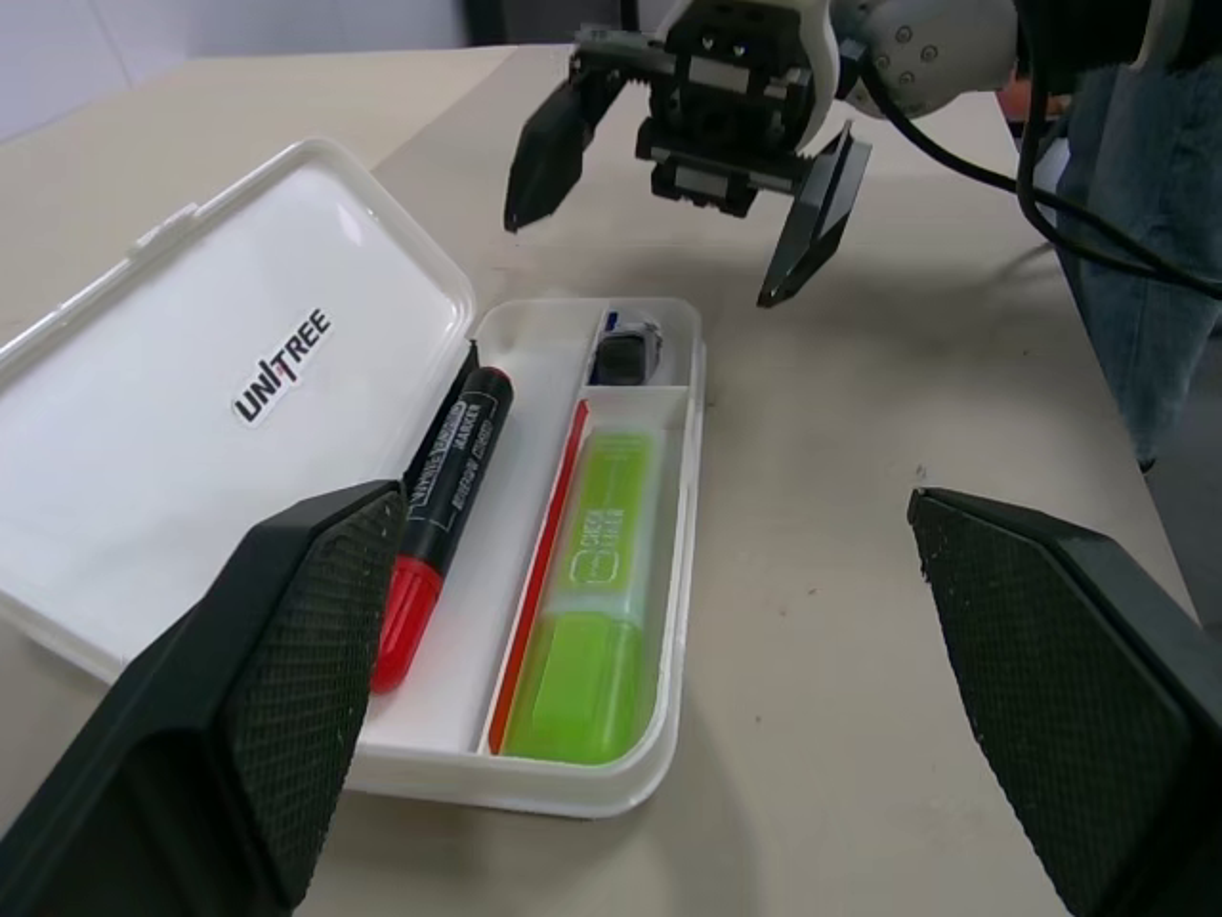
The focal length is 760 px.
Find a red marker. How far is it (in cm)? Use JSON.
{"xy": [455, 463], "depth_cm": 22.7}
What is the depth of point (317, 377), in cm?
22.6
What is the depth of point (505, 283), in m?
0.35
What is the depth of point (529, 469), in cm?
25.6
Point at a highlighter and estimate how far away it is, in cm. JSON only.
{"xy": [579, 686], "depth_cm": 17.3}
